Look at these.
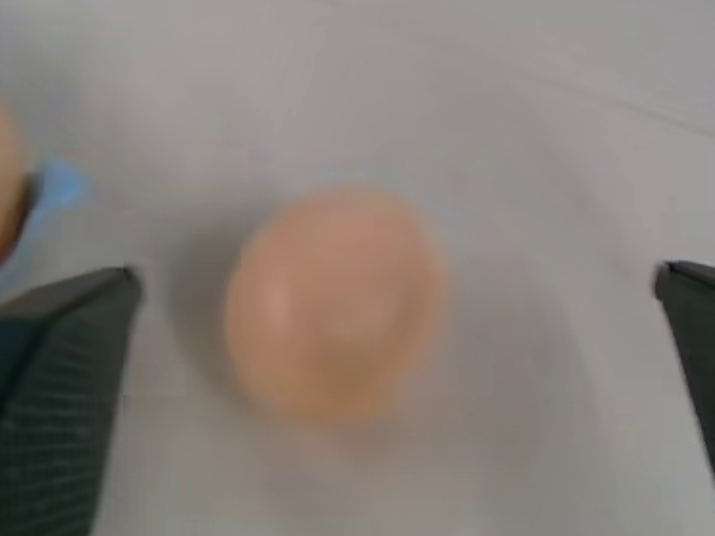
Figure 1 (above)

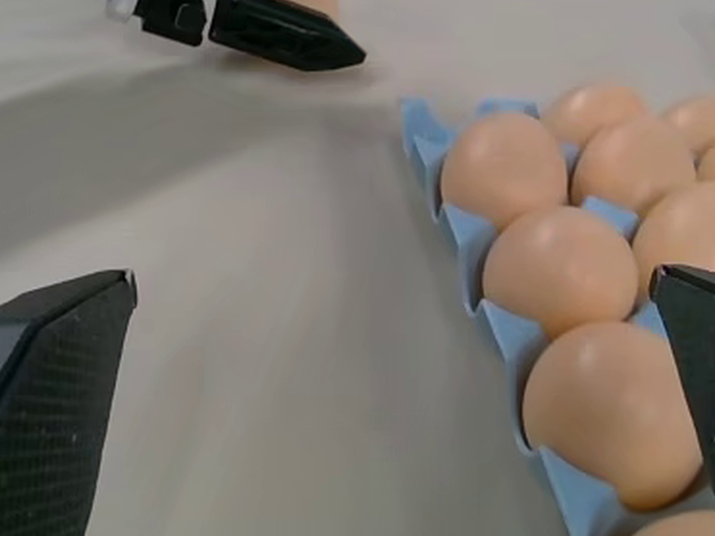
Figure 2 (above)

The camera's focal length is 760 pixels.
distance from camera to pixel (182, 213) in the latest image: 0.304 metres
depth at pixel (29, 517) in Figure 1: 0.067 metres
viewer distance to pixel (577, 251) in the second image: 0.204 metres
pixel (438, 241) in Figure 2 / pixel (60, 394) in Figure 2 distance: 0.230 metres
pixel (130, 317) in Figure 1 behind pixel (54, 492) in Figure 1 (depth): 0.027 metres
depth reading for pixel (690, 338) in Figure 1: 0.095 metres
